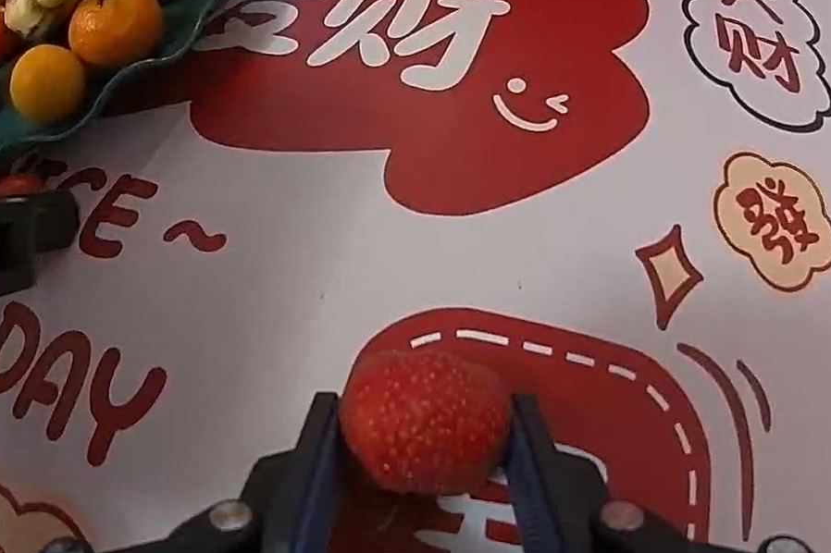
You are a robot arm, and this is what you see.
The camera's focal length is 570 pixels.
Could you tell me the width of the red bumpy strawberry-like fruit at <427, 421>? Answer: 32 mm.
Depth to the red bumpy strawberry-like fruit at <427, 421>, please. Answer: 97 mm.
